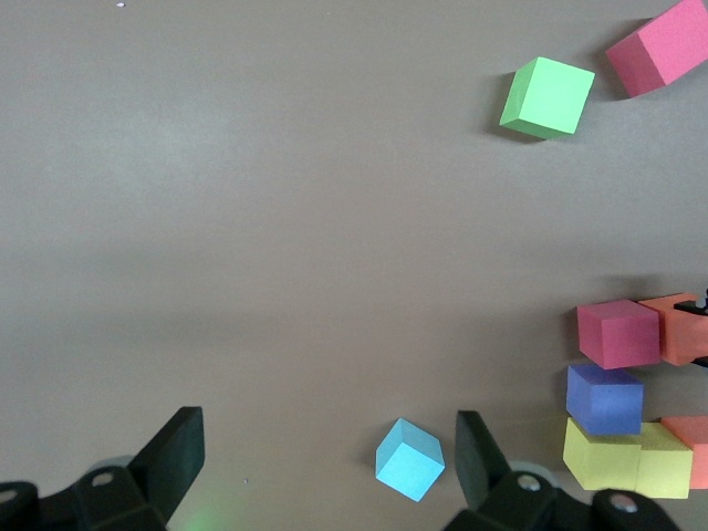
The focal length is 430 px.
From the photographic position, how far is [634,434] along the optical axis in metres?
0.487

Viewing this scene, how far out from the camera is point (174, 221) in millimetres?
526

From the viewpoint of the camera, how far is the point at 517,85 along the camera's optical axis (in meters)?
0.455

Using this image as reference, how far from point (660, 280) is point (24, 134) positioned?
78.6 centimetres

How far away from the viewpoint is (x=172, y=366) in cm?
56.4

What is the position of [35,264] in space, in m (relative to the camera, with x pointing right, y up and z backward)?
(-0.413, 0.007, -0.545)

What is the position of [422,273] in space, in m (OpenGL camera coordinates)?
(0.079, -0.004, -0.523)

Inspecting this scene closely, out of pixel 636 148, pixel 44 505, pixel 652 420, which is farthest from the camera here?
pixel 652 420

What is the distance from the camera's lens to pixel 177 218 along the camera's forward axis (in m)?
0.524

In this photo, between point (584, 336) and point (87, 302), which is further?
point (87, 302)

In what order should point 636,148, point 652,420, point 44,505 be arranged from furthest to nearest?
point 652,420 > point 636,148 > point 44,505

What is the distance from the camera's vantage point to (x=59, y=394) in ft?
1.903

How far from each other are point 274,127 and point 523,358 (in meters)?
0.415

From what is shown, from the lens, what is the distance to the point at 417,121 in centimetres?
48.9

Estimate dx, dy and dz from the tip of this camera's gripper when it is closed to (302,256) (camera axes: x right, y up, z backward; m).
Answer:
(-0.057, 0.080, -0.362)

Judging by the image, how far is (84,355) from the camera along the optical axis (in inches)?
22.33

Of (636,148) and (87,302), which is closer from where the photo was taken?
(636,148)

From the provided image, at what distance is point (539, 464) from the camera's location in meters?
0.564

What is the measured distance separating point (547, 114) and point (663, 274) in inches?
9.97

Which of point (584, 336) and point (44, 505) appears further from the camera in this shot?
point (584, 336)

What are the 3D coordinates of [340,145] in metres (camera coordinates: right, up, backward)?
(-0.020, 0.145, -0.498)

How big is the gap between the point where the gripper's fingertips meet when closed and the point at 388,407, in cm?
41.6

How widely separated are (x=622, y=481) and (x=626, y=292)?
0.731 ft

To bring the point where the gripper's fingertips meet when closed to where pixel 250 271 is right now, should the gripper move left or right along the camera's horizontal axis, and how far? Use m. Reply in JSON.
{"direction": "left", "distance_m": 0.123}

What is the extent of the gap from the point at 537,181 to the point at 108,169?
511mm

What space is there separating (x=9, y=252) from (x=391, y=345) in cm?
50.2

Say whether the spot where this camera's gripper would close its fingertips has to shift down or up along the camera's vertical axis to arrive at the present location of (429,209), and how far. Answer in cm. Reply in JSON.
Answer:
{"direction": "up", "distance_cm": 13.4}
